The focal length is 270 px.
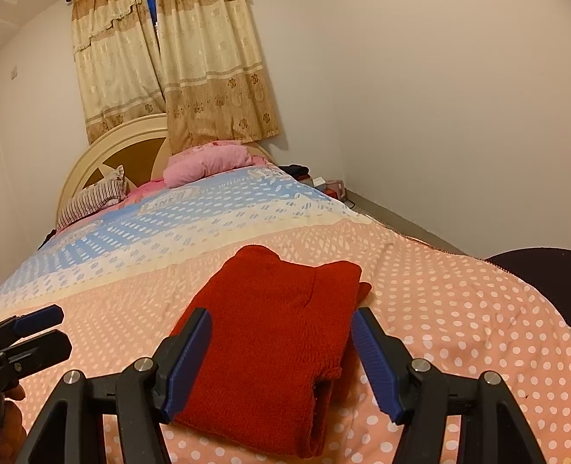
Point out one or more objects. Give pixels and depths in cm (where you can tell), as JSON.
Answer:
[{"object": "red knitted garment", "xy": [277, 286], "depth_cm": 33.3}, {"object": "headboard", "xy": [113, 153], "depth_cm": 172.3}, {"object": "pink dotted quilt", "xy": [449, 312], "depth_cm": 28.6}, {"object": "dark round seat", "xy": [557, 273]}, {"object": "striped pillow", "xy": [91, 200], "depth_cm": 153.1}, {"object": "pink pillow", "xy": [203, 166], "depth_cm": 150.8}]

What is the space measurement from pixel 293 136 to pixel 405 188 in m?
1.027

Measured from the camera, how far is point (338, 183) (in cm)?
232.1

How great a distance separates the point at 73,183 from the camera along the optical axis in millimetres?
1690

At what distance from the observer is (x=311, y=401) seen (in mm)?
175

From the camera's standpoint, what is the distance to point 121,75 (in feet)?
5.060

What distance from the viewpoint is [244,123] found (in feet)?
6.322

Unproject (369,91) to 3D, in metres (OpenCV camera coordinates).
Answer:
(0.563, -0.951, 1.560)

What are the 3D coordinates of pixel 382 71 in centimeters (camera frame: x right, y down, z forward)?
(60.0, -99.8, 135.9)

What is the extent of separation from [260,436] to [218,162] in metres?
1.538

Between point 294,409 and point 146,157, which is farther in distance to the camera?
point 146,157

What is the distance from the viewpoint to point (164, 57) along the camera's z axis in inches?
61.42

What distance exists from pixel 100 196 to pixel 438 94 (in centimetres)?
216.9

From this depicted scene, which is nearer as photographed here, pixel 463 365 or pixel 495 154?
pixel 463 365

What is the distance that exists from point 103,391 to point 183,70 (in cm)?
215.4

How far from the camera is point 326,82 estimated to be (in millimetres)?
2001

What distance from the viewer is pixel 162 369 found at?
7.0cm

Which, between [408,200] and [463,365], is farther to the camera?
[408,200]
